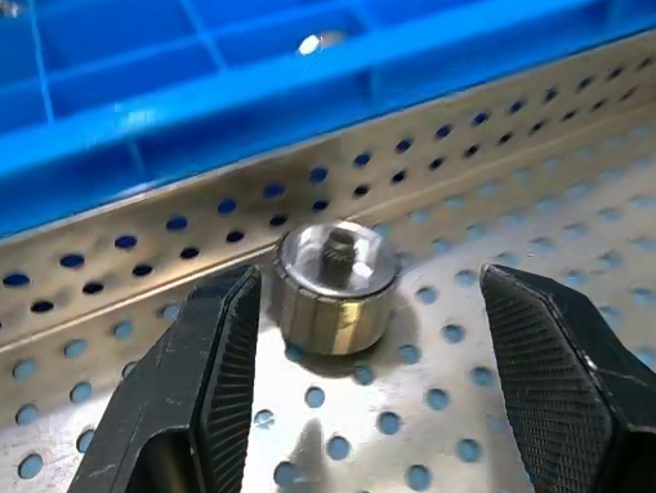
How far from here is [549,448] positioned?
2.99 inches

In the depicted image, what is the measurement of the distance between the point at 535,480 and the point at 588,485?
0.053 feet

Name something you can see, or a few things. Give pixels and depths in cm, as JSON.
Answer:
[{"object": "roller", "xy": [337, 289], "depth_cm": 12.8}]

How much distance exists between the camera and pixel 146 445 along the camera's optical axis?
0.06 metres

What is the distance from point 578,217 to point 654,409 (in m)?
0.12

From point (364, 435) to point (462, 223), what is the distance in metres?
0.08

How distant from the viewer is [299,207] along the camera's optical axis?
0.527ft

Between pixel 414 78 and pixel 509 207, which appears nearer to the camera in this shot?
pixel 414 78

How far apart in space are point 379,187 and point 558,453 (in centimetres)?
11.1

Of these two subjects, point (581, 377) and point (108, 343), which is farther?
point (108, 343)

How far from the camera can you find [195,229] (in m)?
0.15

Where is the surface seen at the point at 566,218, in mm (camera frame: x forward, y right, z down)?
(174, 80, -9)

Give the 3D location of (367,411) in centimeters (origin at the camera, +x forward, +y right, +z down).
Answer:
(13.4, 1.0, 4.3)

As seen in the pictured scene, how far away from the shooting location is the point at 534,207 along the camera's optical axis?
17.7cm

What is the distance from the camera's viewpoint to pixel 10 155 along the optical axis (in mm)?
111

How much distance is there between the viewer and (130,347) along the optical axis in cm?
14.4

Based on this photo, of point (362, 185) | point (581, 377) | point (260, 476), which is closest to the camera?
point (581, 377)

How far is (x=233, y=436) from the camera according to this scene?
0.07 meters
